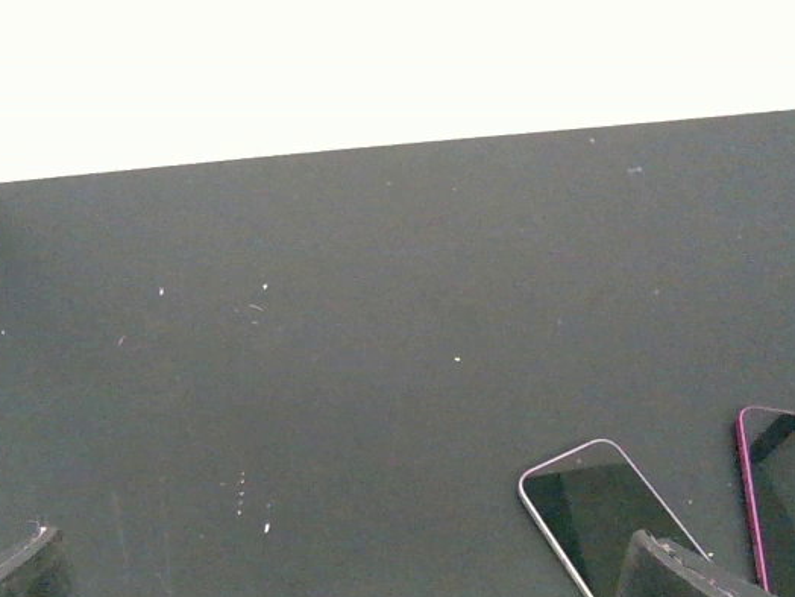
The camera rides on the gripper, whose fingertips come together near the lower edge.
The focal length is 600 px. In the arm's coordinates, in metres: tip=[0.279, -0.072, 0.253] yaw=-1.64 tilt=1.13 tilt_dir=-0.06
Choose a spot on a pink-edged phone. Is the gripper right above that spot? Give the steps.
Pink-edged phone: at (782, 444)
Where the gripper would land: below the picture
Gap right in the picture ≈ 0.268 m
Gap up in the picture ≈ 0.167 m
Picture right, in the arm's axes = (cos(yaw), sin(yaw)) = (cos(-1.64), sin(-1.64)) = (-0.069, -0.998)
Picture up, in the arm's axes = (-sin(yaw), cos(yaw)) = (0.998, -0.069)
Move = gap right · picture right + gap up · picture up = 0.268 · (-0.069, -0.998) + 0.167 · (0.998, -0.069) = (0.148, -0.279) m
New position = tip + move = (0.279, -0.072) + (0.148, -0.279) = (0.427, -0.351) m
Length of the move = √(0.148² + (-0.279)²) = 0.316 m
Lined up (within 0.02 m)? 0.316 ≥ 0.02, so no
